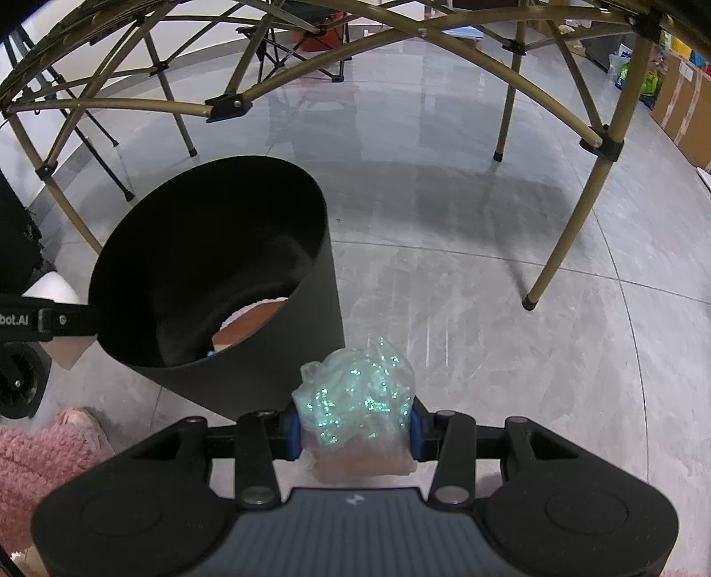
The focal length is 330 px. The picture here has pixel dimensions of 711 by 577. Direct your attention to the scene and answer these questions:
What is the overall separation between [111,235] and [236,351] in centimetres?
19.4

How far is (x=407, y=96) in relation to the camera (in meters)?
0.869

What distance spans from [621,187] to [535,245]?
0.482 meters

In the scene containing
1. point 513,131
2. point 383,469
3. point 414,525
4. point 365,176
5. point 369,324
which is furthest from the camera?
point 513,131

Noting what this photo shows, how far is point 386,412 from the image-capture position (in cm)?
11.1

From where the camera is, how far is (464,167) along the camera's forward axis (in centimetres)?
66.7

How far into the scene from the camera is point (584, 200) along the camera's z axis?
29.0 cm

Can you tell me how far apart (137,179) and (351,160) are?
651mm

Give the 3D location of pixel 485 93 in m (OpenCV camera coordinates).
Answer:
(0.451, -0.805, 0.898)

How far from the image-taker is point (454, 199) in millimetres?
613

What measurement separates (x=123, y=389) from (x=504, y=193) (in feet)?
2.738

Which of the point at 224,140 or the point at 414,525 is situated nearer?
the point at 414,525

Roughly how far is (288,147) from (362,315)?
526 mm

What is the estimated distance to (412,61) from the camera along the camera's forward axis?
1078 mm

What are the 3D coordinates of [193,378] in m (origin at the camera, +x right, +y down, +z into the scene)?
(-0.103, 0.036, 0.188)

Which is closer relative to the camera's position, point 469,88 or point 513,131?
point 513,131

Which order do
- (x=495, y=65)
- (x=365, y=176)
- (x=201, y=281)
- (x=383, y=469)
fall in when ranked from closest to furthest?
(x=383, y=469) → (x=495, y=65) → (x=201, y=281) → (x=365, y=176)

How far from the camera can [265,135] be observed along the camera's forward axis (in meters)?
0.784

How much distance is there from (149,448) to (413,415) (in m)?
0.084

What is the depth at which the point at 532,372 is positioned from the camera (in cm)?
43.8

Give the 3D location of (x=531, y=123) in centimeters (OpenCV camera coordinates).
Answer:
(54.4, -61.9, 79.3)

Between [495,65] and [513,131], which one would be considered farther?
[513,131]

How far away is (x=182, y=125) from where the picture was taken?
67.5cm
